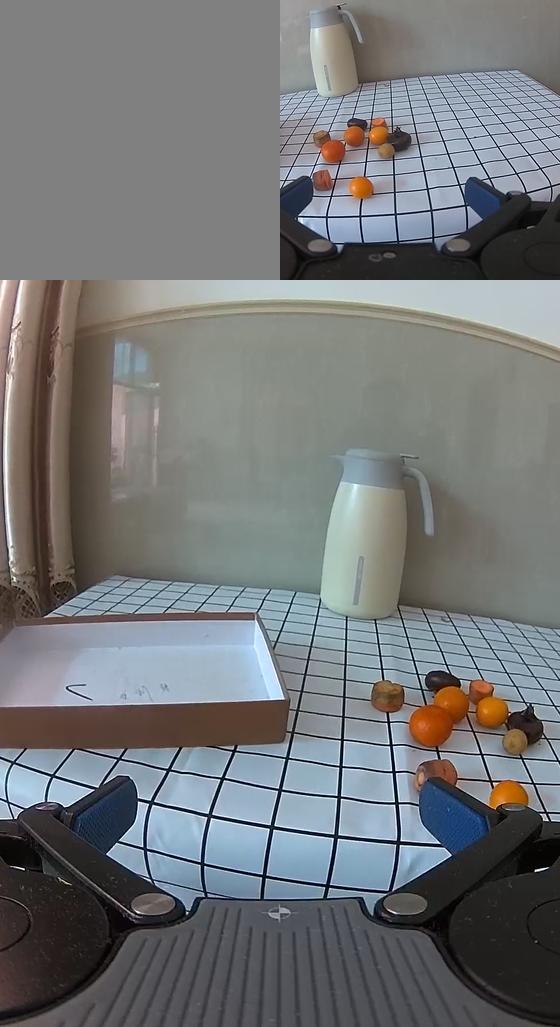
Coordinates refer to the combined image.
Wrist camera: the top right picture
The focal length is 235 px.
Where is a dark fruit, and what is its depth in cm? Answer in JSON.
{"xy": [400, 140], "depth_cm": 40.5}
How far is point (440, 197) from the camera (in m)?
0.302
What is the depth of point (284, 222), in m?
0.067
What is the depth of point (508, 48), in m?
0.730
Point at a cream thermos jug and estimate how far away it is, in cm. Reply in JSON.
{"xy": [333, 55], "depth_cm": 62.8}
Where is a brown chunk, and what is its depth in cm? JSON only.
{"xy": [322, 180], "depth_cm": 32.6}
